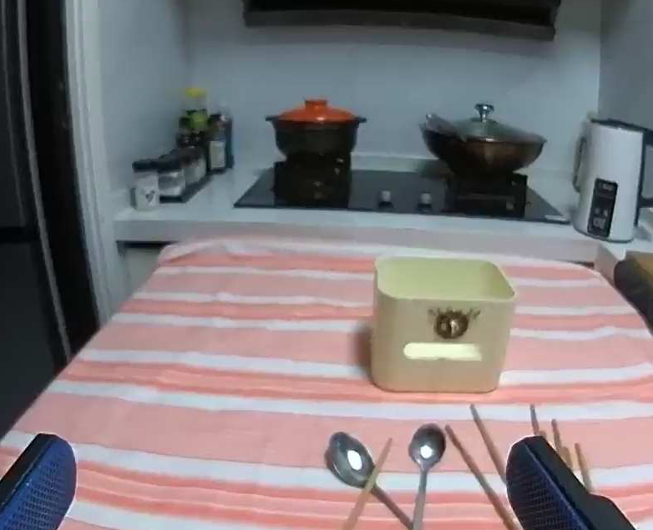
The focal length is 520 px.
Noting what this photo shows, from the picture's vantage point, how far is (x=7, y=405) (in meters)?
1.192

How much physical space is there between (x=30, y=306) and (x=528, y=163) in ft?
4.033

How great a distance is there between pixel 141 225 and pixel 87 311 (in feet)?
0.761

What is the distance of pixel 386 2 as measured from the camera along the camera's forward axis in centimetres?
126.1

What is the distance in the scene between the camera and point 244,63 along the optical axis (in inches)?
57.10

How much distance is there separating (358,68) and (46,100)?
2.910 feet

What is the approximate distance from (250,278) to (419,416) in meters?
0.435

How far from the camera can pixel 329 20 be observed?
1364mm

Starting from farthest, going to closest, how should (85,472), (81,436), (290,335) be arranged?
(290,335) > (81,436) > (85,472)

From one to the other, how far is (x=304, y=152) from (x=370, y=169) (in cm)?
32.0

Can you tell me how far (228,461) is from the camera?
47.5 centimetres

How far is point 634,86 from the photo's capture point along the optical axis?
1140mm

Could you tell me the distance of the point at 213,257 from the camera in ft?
3.176

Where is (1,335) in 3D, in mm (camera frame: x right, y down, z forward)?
(-815, 169, 1105)

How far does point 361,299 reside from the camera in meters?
0.821

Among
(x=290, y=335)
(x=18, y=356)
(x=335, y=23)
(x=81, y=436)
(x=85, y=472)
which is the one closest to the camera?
(x=85, y=472)

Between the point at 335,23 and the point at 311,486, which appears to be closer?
the point at 311,486

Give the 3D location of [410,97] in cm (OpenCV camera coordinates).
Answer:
(25.0, -49.3, 145.1)

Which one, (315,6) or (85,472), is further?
(315,6)

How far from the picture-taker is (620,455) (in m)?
0.469

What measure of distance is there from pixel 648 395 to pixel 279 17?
1.288 meters

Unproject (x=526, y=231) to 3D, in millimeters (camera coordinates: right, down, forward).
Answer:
(409, -71, 999)
